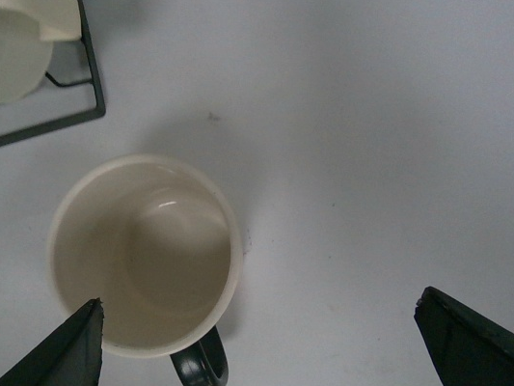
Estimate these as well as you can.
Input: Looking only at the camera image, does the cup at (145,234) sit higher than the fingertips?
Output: Yes.
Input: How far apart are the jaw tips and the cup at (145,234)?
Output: The cup at (145,234) is 17.3 centimeters away.
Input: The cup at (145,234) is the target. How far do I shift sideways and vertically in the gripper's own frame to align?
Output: Go 5.5 centimeters to the left and 7.5 centimeters down.
